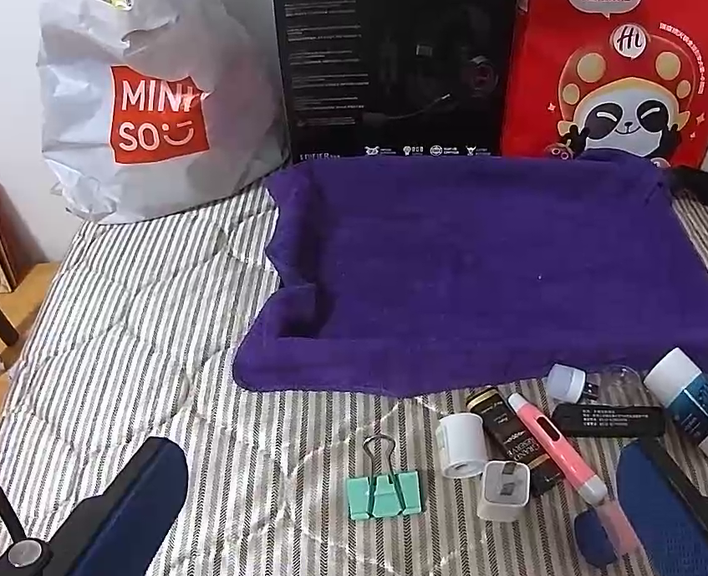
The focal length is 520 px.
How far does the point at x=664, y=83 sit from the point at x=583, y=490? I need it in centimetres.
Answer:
37.3
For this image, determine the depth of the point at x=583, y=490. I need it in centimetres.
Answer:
26.0
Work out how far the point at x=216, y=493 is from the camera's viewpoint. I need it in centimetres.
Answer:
29.1
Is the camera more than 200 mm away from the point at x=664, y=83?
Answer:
yes
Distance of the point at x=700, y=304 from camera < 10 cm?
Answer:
no
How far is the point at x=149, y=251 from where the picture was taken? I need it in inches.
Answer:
17.6
